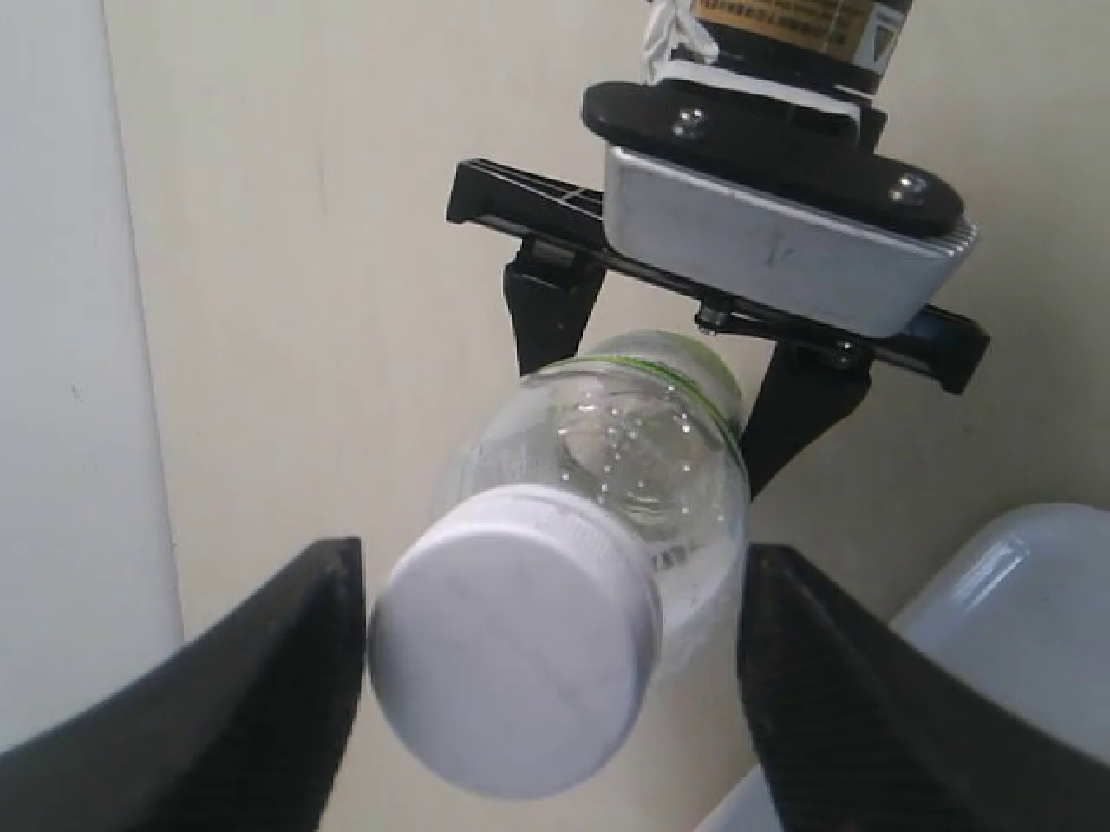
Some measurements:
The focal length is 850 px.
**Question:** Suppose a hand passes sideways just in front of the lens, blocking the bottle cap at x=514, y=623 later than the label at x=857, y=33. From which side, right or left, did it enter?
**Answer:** right

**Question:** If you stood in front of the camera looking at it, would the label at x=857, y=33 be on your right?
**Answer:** no

